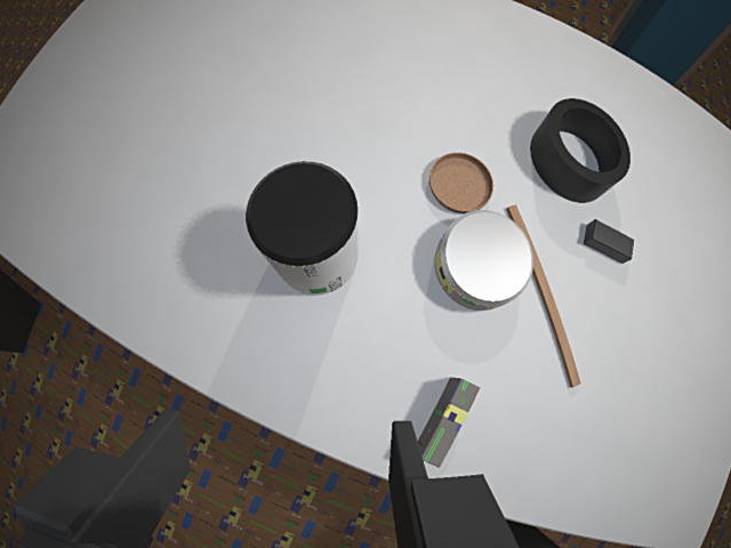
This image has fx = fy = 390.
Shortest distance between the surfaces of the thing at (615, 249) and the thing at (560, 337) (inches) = 2.4
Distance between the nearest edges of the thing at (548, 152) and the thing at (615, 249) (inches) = 1.0
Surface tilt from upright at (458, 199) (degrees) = 90
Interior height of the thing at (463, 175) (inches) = 0.3
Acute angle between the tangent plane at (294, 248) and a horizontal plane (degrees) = 0
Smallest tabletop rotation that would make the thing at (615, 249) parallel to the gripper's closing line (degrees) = 22
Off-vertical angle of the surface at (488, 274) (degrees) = 90
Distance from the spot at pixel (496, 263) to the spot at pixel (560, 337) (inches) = 3.9
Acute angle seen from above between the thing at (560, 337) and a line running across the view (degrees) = 72
